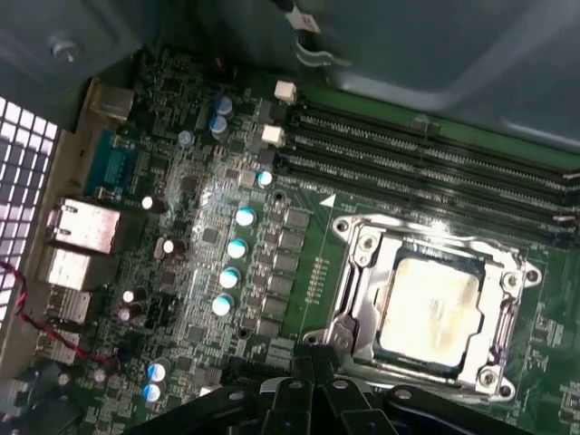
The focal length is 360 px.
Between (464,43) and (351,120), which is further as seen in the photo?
(351,120)

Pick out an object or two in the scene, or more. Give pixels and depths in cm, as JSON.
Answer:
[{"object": "green motherboard", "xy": [209, 227], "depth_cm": 17.1}, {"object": "cpu", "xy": [426, 303], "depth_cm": 16.3}]

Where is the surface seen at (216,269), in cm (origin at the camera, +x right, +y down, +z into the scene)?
(-3.4, 2.2, 17.0)

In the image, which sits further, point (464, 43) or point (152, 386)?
point (152, 386)

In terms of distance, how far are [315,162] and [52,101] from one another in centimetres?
10.7

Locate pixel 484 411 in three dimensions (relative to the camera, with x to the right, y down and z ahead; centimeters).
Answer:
(9.4, 9.1, 17.0)

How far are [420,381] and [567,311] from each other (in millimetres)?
81

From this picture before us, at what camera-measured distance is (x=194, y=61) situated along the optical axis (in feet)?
0.568

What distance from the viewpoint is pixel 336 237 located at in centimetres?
17.1

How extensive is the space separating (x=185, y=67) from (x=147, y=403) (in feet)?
0.529

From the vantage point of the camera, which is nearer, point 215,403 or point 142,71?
point 215,403

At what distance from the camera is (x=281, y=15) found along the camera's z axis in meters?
0.130

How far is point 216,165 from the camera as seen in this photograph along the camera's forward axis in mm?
172

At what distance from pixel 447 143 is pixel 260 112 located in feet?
0.298

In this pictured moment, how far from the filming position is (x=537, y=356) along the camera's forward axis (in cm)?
17.1

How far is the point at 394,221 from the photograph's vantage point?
171 millimetres

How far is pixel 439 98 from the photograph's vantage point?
16.3cm

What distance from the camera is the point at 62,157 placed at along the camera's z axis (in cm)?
13.8
